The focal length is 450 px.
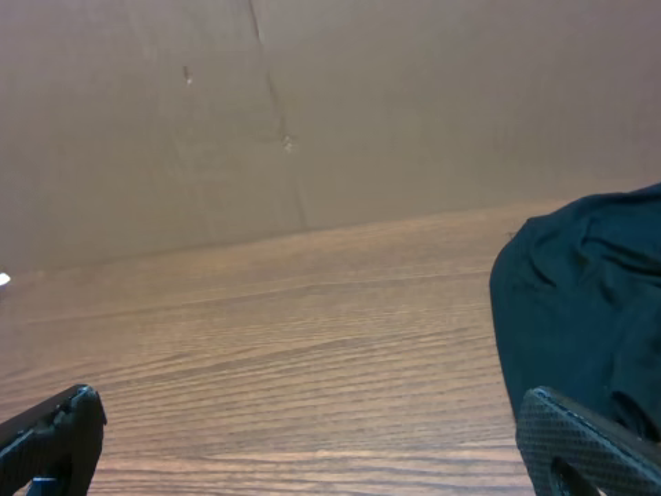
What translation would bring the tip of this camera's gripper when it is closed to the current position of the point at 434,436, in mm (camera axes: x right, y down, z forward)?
(74, 92, 208)

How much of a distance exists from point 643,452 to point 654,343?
321mm

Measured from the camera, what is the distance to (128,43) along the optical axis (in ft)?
1.740

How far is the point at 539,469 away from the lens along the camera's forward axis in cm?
9.0

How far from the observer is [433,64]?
0.529m

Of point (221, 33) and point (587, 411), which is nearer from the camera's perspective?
point (587, 411)

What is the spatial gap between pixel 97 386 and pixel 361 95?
1.424 feet

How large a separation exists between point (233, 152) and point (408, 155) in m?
0.232

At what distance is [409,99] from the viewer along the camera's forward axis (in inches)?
21.69

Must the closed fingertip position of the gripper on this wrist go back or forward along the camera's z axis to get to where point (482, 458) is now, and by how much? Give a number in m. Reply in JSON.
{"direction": "forward", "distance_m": 0.188}

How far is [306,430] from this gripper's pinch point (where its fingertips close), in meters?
0.252

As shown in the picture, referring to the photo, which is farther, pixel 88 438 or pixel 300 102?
pixel 300 102

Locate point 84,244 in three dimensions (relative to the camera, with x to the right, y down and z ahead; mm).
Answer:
(-387, -6, 684)

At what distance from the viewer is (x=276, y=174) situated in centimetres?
60.9

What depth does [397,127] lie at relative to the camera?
568mm

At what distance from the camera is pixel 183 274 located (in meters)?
0.598

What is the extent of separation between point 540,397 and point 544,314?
325 millimetres

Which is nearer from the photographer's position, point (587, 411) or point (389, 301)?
point (587, 411)

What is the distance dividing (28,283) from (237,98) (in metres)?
0.446

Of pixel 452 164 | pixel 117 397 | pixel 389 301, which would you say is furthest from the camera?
pixel 452 164

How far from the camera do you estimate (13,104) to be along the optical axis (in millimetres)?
573

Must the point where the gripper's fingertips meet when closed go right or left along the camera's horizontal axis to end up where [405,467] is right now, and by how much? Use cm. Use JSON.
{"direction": "right", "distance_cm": 5.2}

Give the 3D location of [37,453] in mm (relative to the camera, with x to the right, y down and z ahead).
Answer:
(-48, 34, 71)

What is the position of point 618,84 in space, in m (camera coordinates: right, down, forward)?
(0.334, -0.189, 0.528)

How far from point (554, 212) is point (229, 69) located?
0.426 meters

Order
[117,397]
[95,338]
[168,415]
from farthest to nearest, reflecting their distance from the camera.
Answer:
1. [95,338]
2. [117,397]
3. [168,415]

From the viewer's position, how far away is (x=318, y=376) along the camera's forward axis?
1.229 ft
